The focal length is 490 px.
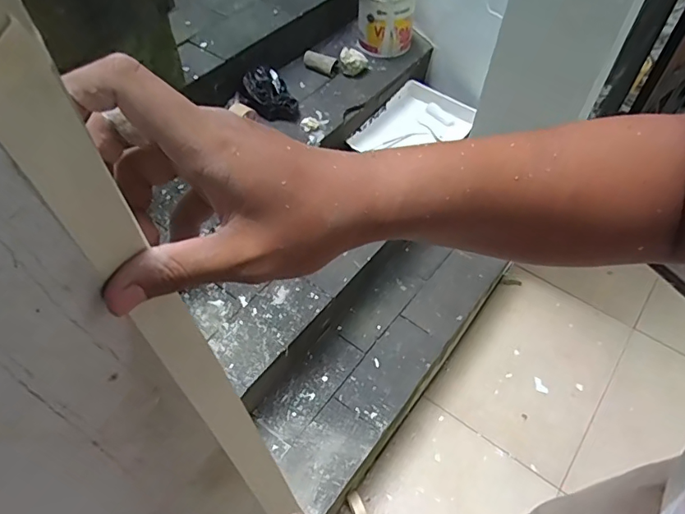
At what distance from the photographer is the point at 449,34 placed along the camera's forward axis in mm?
1521

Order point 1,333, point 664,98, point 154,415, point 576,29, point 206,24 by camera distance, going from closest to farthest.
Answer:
point 1,333 → point 154,415 → point 576,29 → point 206,24 → point 664,98

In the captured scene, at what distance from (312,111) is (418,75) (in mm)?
426

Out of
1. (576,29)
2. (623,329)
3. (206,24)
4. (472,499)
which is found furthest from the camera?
(623,329)

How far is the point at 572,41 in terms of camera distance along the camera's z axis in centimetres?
116.3

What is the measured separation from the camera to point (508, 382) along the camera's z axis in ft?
4.742

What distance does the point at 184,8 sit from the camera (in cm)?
143.5

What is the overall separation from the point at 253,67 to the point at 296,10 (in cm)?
23.7

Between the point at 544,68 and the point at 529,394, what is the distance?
0.898 m

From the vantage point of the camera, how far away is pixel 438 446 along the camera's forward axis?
1.323 meters

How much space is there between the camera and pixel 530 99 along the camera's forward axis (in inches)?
53.48

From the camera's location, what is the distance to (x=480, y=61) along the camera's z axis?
145.8 centimetres

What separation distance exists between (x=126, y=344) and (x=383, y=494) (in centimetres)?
117.1

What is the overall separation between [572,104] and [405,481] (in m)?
1.102

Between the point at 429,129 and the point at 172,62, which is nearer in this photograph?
the point at 172,62

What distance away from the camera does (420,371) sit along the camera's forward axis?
1.287 m

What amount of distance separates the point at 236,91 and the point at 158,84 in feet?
4.058

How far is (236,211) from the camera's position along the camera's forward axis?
0.717ft

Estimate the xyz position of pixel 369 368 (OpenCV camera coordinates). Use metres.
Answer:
(0.069, 0.288, 1.276)

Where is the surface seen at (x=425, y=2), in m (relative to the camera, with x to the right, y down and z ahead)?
(0.261, -0.805, 1.557)

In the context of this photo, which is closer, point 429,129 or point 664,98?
point 429,129

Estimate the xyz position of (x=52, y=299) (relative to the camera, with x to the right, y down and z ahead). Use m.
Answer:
(-0.114, 0.017, 0.195)

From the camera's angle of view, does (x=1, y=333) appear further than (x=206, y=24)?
No
